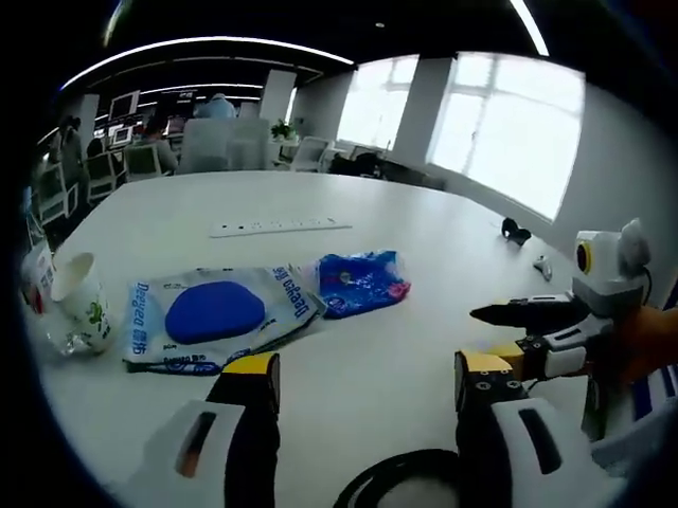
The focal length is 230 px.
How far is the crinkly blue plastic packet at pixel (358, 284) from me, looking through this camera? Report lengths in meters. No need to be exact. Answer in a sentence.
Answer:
In camera coordinates, the crinkly blue plastic packet at pixel (358, 284) has a depth of 0.29 m.
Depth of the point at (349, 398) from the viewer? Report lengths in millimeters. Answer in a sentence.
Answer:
Measured from the camera, the point at (349, 398) is 164 mm away.
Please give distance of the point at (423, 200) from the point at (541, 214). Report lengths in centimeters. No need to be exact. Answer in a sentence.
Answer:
The distance from the point at (423, 200) to the point at (541, 214) is 165 cm.
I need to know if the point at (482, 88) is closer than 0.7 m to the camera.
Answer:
Nope.
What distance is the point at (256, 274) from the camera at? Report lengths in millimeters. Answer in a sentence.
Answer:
The point at (256, 274) has a depth from the camera of 253 mm.
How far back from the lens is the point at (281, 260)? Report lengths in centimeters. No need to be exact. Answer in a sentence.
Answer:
The camera sees the point at (281, 260) at a depth of 31 cm.
